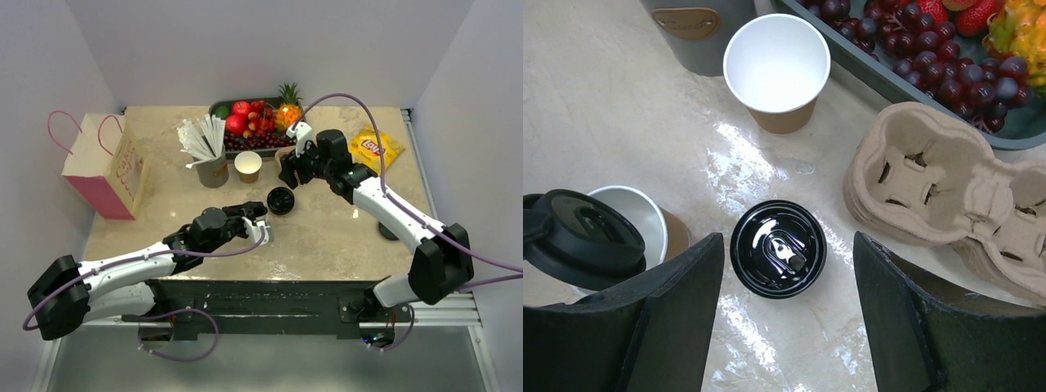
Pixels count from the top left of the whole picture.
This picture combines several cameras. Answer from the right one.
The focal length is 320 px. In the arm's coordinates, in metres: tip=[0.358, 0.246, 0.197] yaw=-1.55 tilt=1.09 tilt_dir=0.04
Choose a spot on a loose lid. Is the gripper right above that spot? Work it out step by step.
Loose lid: at (778, 248)
Going straight down, the gripper lands at: (796, 254)
Error right in the picture ≈ -0.017 m
Error up in the picture ≈ 0.005 m
Picture right, in the arm's axes = (cos(yaw), sin(yaw)) = (cos(-1.55), sin(-1.55)) = (0.021, -1.000)
Picture up, in the arm's axes = (-sin(yaw), cos(yaw)) = (1.000, 0.021)
Move = error right × picture right + error up × picture up = -0.017 × (0.021, -1.000) + 0.005 × (1.000, 0.021) = (0.005, 0.017) m
Goal = tip + move = (0.358, 0.246) + (0.005, 0.017) = (0.363, 0.263) m
Length of the move = √(0.005² + 0.017²) = 0.018 m
Lined up (within 0.02 m)? 0.018 < 0.02, so yes
